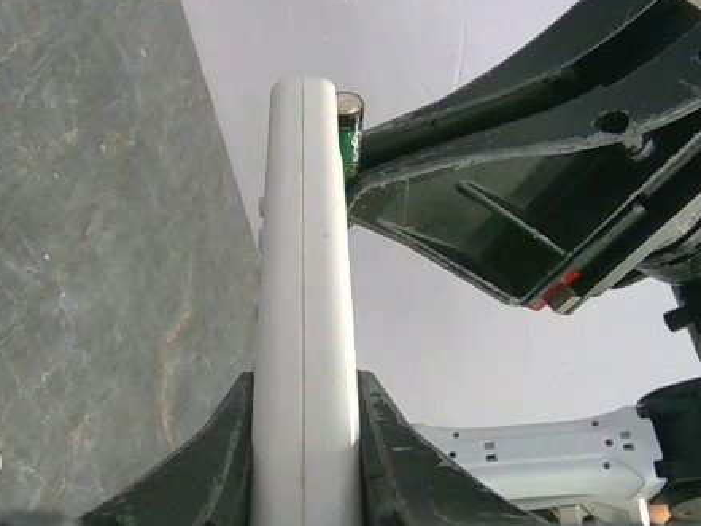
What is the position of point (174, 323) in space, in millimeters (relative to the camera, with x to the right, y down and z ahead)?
(-139, 48, 532)

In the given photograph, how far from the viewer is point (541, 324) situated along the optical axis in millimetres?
830

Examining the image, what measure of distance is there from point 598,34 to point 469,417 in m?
0.720

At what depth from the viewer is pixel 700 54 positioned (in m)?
0.204

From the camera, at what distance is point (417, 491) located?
0.083m

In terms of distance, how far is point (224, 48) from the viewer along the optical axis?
0.758 metres

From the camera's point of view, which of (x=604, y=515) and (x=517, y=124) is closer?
(x=517, y=124)

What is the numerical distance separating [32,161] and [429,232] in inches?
11.11

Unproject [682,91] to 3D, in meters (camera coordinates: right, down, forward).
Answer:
(0.093, -0.048, 0.199)

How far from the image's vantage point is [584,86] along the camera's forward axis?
0.713 feet

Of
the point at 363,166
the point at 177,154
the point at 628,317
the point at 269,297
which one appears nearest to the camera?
the point at 269,297

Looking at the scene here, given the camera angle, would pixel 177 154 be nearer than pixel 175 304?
No

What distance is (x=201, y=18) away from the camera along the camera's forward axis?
29.50 inches

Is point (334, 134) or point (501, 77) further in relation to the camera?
point (501, 77)

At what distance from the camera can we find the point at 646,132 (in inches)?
8.25

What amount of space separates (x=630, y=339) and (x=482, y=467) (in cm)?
38.3

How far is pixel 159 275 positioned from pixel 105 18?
0.204 m

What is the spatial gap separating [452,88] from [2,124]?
0.497 metres

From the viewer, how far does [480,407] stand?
2.862ft

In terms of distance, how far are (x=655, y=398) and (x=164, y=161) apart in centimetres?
44.6

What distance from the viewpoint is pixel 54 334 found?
1.246ft

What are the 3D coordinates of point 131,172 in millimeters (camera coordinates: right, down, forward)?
(-167, -69, 519)

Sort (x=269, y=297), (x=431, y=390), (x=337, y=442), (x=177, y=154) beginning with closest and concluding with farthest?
(x=337, y=442) → (x=269, y=297) → (x=177, y=154) → (x=431, y=390)
